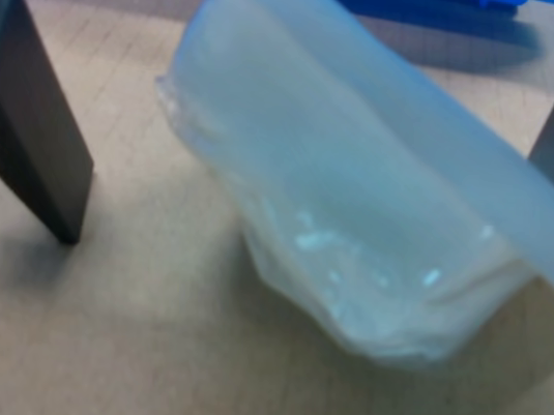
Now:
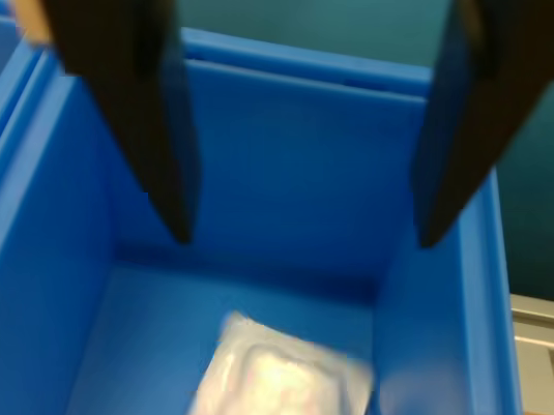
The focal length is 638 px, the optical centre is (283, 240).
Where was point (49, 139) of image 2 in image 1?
out of view
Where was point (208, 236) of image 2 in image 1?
out of view
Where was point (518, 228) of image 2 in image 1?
out of view
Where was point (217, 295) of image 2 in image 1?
out of view
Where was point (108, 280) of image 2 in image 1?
out of view
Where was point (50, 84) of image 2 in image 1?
out of view
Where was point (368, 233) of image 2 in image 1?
out of view
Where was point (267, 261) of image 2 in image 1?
out of view
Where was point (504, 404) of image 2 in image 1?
out of view
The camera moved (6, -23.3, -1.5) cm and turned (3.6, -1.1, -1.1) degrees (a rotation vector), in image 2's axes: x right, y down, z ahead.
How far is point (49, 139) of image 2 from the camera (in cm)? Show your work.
In image 1: out of view, so can't triangulate
Depth by eye ≈ 20.1 cm
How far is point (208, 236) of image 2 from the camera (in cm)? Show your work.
In image 1: out of view, so can't triangulate
Depth by eye ≈ 30.8 cm
